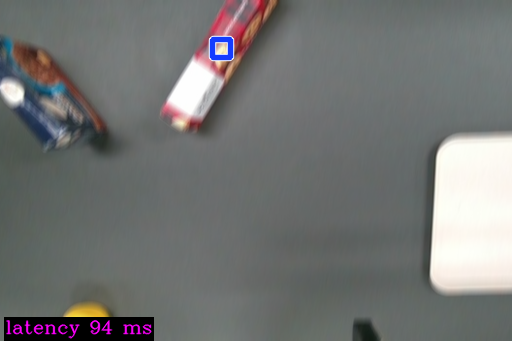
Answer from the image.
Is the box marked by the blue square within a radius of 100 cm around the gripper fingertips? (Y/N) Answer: Y
